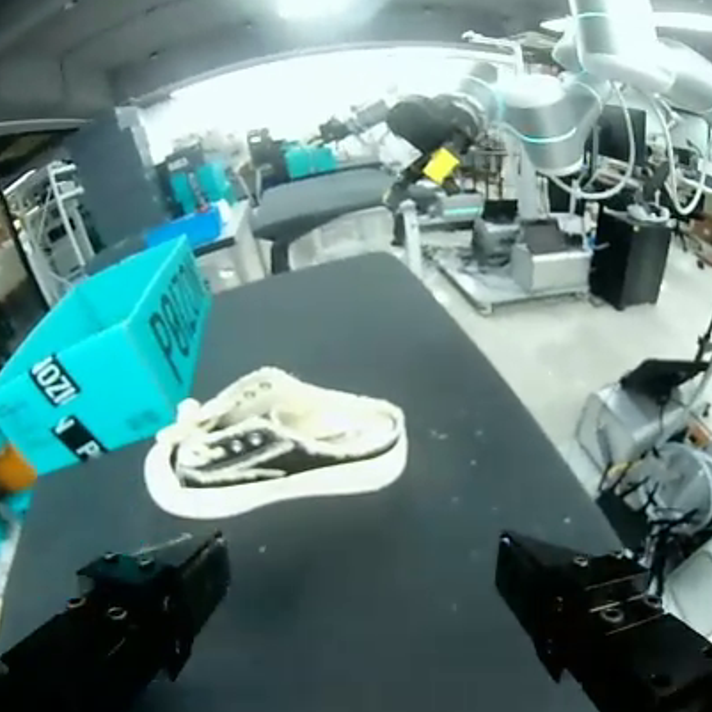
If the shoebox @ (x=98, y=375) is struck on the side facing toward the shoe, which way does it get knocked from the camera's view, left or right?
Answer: left
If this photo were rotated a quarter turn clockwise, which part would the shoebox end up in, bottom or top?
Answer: top
